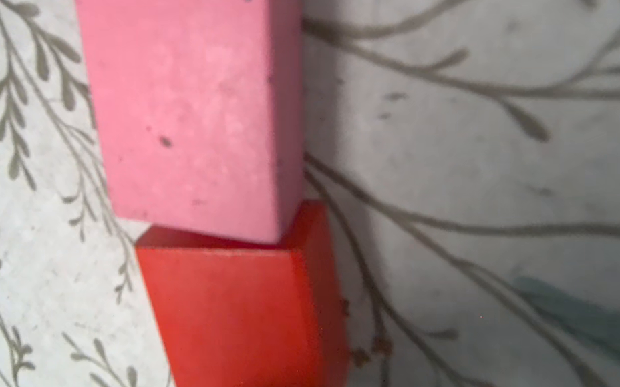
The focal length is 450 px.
which one is more distant the red cube at (242,322) or the point at (54,349)
point at (54,349)
For this image, determine the depth of the point at (518,165). [inches] Number only.
2.6
Along the viewing direction, how far away is the point at (607,52) in inches? Number only.
2.3
What's the depth of the point at (118,103) in this frame in inches? Number only.
2.3
Is distance camera to the point at (75,39) smaller than 7 in?
yes
Where along the depth axis is the point at (125,65), counting from the camera in inches? Number only.
2.2
Quick sanity check: the point at (125,197) more than 1.8 in out from the camera?
yes
Distance, the point at (125,197) to the red cube at (242,322) in inches? Number only.
1.0
